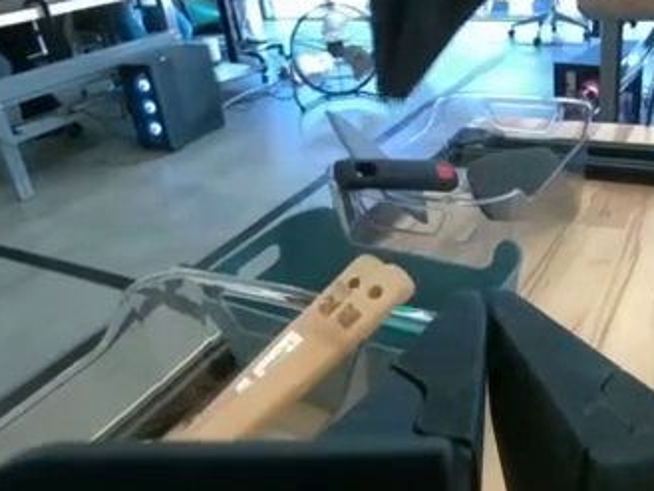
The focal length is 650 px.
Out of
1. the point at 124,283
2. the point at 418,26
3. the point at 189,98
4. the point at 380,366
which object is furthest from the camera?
the point at 189,98

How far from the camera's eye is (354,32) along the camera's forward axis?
416.7cm

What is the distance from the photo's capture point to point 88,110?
4103 millimetres

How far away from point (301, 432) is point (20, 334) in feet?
7.072

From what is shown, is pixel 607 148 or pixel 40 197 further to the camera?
pixel 40 197

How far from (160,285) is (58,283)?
2321 millimetres

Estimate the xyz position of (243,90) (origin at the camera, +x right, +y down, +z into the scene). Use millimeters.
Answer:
(-564, -1080, 4547)

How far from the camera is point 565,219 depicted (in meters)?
0.592

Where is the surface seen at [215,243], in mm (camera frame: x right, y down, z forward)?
(-435, -13, 2693)

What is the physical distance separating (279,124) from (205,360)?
356.2 cm

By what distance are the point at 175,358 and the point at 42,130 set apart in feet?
11.662

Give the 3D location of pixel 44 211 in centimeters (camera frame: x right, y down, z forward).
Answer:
(-131.7, -16.8, 327.5)

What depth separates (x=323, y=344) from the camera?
335mm

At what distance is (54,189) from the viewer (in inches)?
139.22

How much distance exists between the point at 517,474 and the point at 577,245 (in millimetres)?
534

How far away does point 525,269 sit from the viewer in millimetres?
554

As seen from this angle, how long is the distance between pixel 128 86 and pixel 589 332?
3656 mm

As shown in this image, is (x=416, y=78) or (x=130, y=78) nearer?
(x=416, y=78)

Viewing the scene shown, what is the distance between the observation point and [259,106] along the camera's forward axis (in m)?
4.348

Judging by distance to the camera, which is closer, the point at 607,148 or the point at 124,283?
the point at 607,148

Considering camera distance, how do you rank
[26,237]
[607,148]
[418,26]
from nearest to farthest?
[418,26]
[607,148]
[26,237]

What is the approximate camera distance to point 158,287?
46.6 cm

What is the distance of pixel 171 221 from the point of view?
9.661 feet
